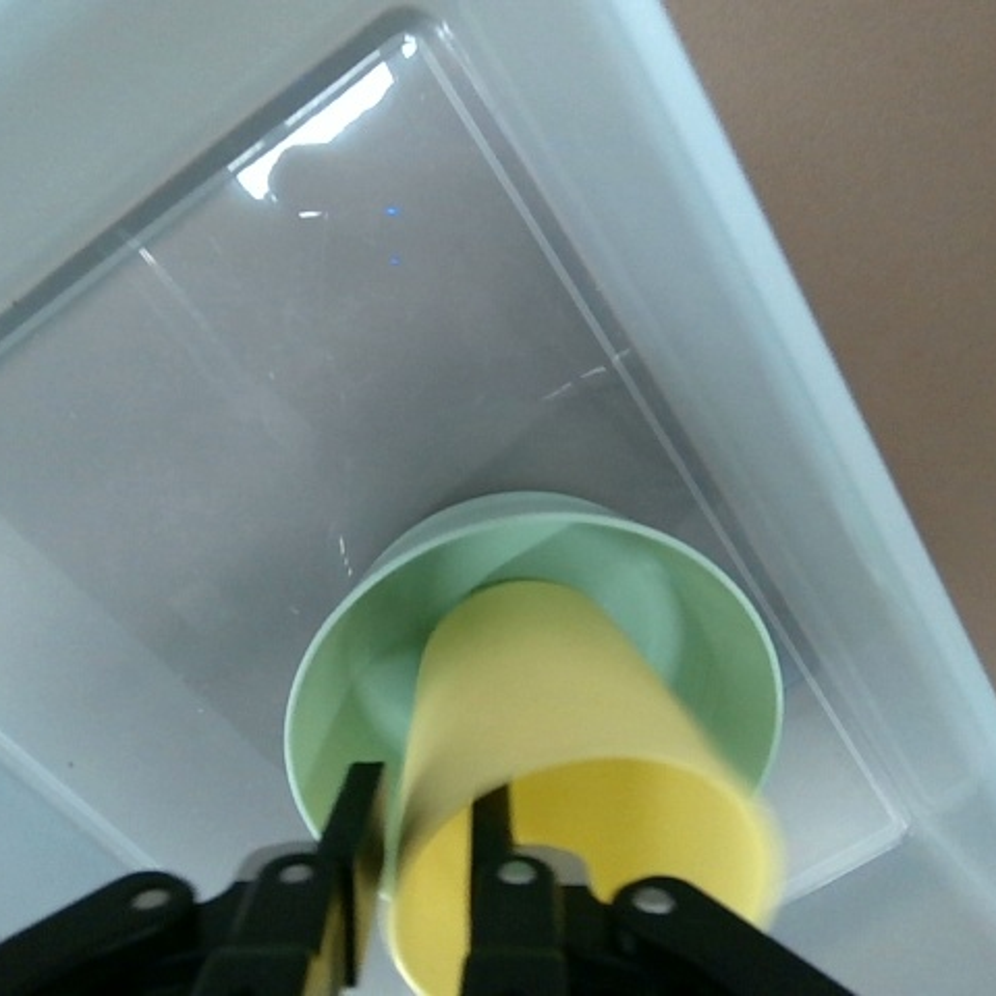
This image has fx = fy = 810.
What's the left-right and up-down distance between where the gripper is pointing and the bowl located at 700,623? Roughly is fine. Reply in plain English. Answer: Needs 69 millimeters to the right and 27 millimeters up to point at the bowl located at 700,623.
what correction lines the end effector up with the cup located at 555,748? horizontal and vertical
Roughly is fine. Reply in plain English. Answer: 24 millimeters to the right and 22 millimeters up in the gripper's own frame.
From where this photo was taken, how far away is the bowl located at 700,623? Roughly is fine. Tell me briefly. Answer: It's about 213 millimeters away.
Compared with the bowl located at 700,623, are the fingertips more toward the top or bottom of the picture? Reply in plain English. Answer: The fingertips are nearer the bottom of the picture than the bowl located at 700,623.
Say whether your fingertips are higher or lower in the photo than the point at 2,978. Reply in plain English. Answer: In the photo, the fingertips appear higher than the point at 2,978.
